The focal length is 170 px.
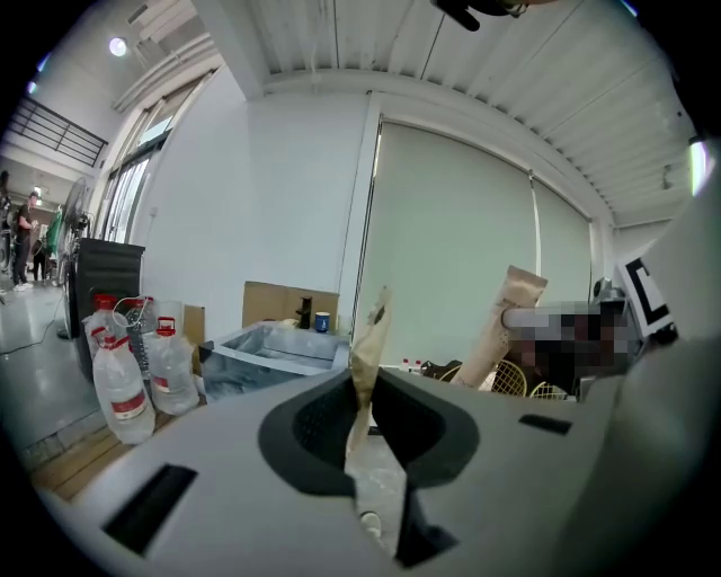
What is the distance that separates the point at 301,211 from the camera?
1.01m

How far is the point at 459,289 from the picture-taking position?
1.25 m

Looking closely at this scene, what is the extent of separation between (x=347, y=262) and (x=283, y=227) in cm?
48.8

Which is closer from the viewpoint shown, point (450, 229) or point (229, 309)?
point (229, 309)

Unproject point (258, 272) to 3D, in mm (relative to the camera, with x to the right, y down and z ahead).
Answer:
(-677, -107, 1005)

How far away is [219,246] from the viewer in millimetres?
991

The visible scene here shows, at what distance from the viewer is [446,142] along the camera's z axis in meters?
1.24

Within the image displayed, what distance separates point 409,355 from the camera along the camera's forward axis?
123.6 centimetres

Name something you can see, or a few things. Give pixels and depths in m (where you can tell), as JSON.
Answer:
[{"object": "paper toothbrush pkt", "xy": [367, 351]}, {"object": "blue cup", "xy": [323, 322], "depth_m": 0.860}, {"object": "tap", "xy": [302, 313], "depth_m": 0.867}]

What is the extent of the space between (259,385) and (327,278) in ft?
2.27

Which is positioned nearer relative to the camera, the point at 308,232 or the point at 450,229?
the point at 308,232

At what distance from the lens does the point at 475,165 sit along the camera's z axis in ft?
4.12

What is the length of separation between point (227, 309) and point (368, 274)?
1040 mm

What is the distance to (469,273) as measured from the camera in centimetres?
125.5

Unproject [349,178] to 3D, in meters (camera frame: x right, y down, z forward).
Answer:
(-0.084, -0.740, 1.022)

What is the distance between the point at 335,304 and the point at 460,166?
1.65 metres

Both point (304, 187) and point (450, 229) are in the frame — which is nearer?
point (304, 187)

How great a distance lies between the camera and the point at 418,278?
1229 mm
